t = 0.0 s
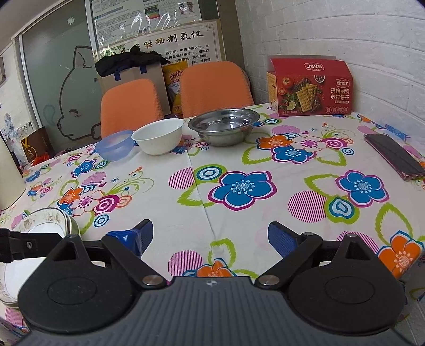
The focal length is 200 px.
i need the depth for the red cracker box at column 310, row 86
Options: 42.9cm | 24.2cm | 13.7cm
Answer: 42.9cm
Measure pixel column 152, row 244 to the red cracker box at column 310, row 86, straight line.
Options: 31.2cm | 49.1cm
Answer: 49.1cm
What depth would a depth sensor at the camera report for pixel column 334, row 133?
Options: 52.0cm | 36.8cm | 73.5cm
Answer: 36.8cm
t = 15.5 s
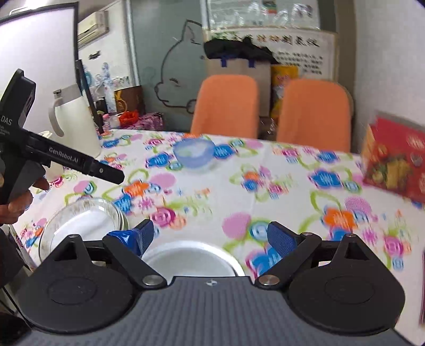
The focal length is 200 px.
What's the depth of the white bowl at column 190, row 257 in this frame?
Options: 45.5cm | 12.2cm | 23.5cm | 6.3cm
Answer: 23.5cm
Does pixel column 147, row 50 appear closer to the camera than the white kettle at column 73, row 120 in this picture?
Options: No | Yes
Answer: No
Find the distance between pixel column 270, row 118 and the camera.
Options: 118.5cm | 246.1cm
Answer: 118.5cm
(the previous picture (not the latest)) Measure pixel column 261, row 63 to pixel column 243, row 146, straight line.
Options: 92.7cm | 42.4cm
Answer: 92.7cm
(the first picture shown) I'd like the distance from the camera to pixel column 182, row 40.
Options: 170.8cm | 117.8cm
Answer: 117.8cm
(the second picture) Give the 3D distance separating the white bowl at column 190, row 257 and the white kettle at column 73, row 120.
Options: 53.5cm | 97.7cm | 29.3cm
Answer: 53.5cm
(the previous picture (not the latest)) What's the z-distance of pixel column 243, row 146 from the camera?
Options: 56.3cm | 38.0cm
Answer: 38.0cm
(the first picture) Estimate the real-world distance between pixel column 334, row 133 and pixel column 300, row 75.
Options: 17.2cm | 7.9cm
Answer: 17.2cm
